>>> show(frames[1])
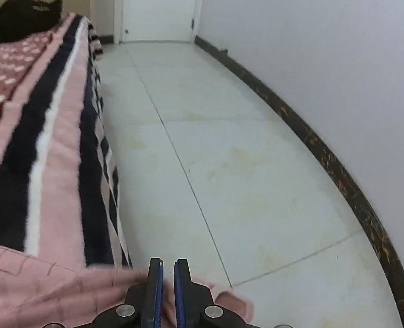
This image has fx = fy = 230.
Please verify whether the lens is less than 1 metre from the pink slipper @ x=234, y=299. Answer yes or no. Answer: yes
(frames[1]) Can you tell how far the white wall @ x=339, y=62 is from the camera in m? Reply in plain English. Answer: Roughly 0.988 metres from the viewpoint.
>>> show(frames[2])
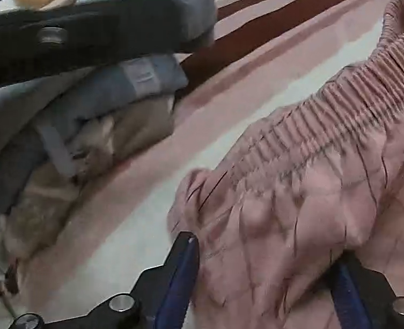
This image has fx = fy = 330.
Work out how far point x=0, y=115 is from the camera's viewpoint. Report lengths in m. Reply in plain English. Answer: Around 0.201 metres.
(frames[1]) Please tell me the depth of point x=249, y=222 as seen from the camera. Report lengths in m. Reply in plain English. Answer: Maybe 0.808 metres.
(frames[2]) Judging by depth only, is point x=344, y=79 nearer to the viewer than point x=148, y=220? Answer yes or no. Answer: yes
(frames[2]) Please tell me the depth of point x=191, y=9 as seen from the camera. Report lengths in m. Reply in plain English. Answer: It's about 0.254 metres away.
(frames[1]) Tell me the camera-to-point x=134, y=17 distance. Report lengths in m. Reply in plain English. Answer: Estimated at 2.029 metres.
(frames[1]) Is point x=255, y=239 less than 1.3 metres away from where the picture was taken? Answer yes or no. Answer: yes
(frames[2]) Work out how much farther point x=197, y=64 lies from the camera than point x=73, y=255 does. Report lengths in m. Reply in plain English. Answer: Estimated 0.122 metres.
